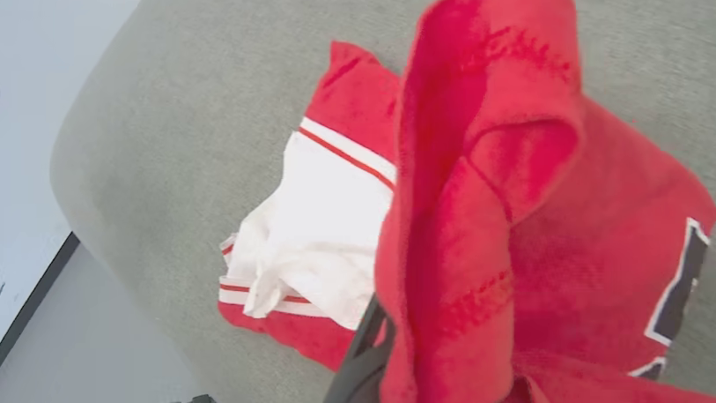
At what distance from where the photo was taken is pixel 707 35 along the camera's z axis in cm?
21.2

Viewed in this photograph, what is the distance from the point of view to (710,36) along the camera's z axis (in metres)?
0.212

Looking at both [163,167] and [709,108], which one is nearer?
[709,108]

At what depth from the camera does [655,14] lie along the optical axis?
230mm

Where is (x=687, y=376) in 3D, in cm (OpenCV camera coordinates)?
(14.2, 7.5, 16.9)

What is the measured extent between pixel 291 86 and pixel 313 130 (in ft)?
0.274

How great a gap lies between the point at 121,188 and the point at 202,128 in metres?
0.110

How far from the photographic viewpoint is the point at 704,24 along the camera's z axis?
21.6cm

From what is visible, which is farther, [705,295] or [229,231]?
[229,231]

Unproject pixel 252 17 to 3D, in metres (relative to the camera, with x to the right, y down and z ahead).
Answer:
(-0.093, -0.163, 0.399)

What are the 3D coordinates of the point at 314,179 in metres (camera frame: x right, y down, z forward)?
(-0.025, -0.013, 0.265)

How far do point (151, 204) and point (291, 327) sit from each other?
0.679 ft

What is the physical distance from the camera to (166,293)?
359 mm

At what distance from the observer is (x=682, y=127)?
20.1 cm

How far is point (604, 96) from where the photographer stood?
22.5 cm

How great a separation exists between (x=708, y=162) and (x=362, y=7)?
0.257 metres

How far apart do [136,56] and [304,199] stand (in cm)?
31.7

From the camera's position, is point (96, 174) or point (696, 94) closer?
point (696, 94)

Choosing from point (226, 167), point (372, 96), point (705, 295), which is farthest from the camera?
point (226, 167)

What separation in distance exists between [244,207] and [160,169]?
0.115 meters

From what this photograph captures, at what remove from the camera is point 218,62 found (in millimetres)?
399

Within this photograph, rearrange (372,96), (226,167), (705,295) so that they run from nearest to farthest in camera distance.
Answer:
(705,295) → (372,96) → (226,167)

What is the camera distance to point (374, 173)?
9.64 inches
